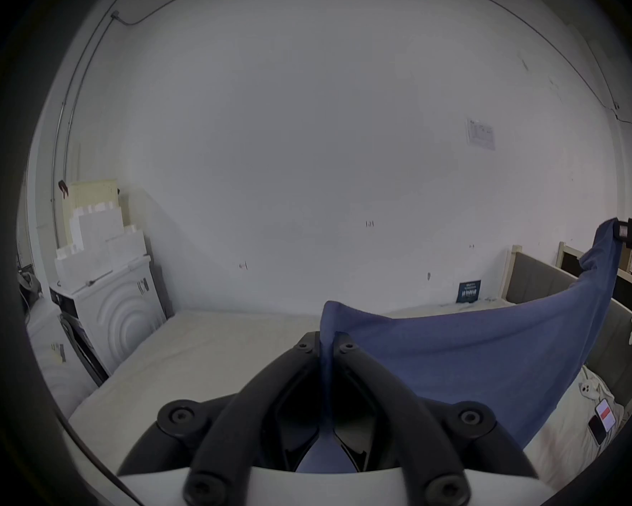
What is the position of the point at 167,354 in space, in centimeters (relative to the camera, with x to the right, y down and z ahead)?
(-64.8, 44.5, 66.1)

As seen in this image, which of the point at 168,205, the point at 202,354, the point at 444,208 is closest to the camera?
the point at 202,354

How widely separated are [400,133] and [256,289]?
1070mm

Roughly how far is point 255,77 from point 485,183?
1.34 metres

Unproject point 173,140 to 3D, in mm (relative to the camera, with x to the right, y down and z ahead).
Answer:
(-813, -617, 846)

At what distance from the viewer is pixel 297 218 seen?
3.066 ft

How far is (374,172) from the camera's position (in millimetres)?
851

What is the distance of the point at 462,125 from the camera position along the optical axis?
73.2cm

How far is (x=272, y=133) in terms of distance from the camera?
82.4 cm

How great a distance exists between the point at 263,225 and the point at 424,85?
1098mm

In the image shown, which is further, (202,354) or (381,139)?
(381,139)

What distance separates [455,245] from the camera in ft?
3.02

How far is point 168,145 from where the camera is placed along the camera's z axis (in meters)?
0.86

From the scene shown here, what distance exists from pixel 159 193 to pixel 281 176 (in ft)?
2.54

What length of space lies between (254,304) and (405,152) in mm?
1110

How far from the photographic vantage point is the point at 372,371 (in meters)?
0.07

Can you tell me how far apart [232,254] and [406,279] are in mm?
916

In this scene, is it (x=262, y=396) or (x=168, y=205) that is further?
(x=168, y=205)

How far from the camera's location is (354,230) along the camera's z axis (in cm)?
93.4

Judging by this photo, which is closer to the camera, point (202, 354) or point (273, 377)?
point (273, 377)

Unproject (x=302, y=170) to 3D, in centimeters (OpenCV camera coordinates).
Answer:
(-6.5, -37.2, 87.0)

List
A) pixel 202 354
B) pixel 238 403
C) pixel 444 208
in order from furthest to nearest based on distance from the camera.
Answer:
1. pixel 444 208
2. pixel 202 354
3. pixel 238 403

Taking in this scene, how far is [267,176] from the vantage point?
88.5 centimetres
